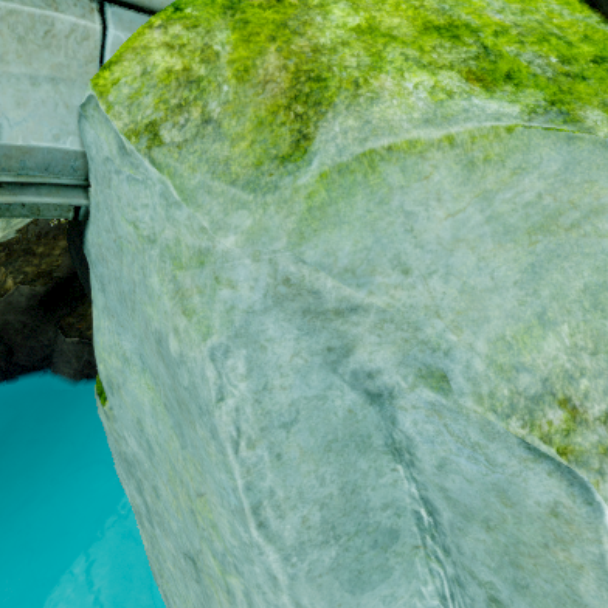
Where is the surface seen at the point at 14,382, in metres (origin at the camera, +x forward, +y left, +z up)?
(7.32, 4.46, -1.19)

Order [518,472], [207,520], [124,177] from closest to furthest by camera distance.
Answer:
[518,472]
[124,177]
[207,520]

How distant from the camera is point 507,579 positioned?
1601mm

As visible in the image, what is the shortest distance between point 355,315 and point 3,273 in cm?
720

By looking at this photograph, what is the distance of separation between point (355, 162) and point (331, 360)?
1.88 ft

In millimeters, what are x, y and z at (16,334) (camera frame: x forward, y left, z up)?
(6841, 4188, -430)

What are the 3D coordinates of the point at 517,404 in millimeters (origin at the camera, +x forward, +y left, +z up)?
(1385, -533, -244)

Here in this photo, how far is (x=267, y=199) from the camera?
4.32 feet

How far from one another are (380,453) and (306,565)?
0.42 meters

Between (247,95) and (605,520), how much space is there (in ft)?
4.61

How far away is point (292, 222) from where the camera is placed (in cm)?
132

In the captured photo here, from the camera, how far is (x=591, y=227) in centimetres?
138

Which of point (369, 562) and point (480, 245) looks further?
point (369, 562)

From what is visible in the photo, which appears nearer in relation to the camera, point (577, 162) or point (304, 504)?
point (577, 162)

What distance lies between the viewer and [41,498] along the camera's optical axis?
5.75 m

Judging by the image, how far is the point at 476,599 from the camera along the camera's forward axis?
1758 millimetres

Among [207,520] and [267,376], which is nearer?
[267,376]

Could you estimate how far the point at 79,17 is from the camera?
159cm

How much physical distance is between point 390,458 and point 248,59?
4.39 ft

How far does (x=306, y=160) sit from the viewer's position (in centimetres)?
132

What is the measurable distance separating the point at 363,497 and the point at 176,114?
4.46 ft

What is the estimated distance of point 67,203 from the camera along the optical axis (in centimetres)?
185

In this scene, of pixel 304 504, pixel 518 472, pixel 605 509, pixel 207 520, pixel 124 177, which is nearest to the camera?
pixel 605 509
